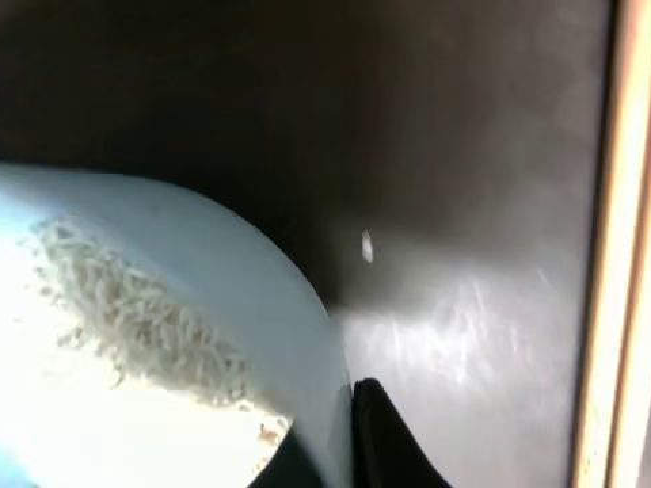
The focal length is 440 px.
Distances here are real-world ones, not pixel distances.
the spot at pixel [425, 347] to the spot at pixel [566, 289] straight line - 4.0 cm
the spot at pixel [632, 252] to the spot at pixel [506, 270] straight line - 3.0 cm
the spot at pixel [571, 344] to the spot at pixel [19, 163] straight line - 14.9 cm
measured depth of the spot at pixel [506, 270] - 11.0 cm
